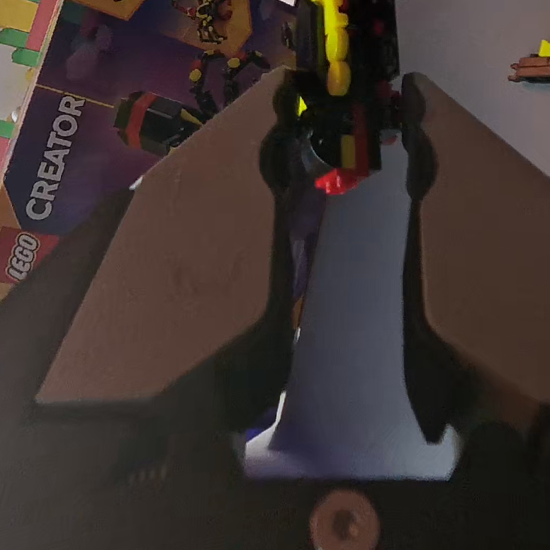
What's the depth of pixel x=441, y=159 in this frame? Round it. 10 cm
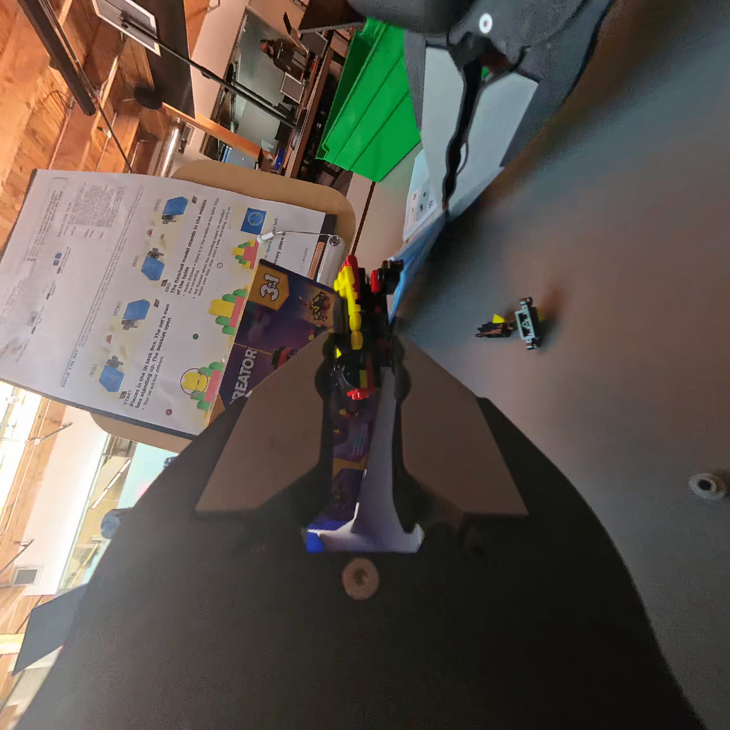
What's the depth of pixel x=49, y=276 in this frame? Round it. 38 cm
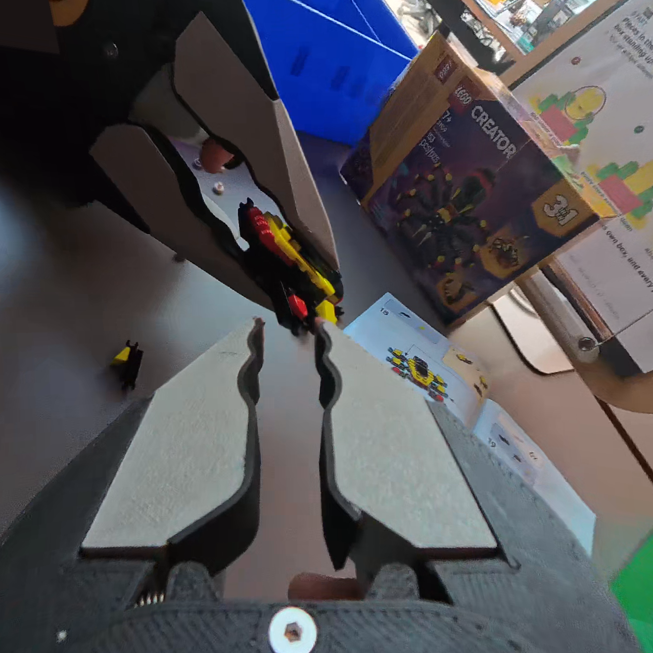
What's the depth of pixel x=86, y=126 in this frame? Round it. 16 cm
